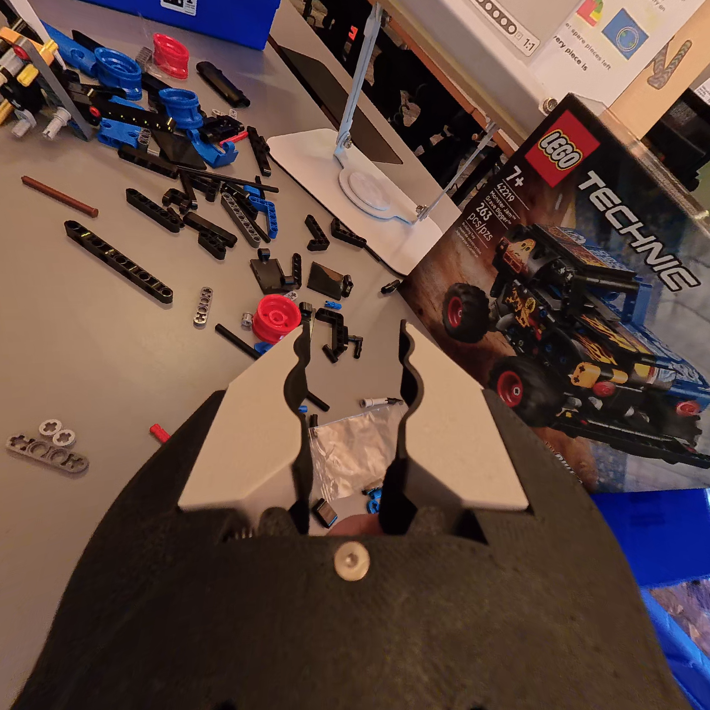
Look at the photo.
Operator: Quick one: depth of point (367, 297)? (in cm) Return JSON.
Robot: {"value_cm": 29.6}
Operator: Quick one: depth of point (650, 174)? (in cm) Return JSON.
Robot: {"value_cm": 16.5}
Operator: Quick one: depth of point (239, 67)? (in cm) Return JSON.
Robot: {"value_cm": 38.1}
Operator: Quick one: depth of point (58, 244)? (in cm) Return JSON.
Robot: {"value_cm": 17.7}
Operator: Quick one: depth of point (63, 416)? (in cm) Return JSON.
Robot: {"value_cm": 14.3}
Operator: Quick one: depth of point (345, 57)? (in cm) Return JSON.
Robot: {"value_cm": 211.9}
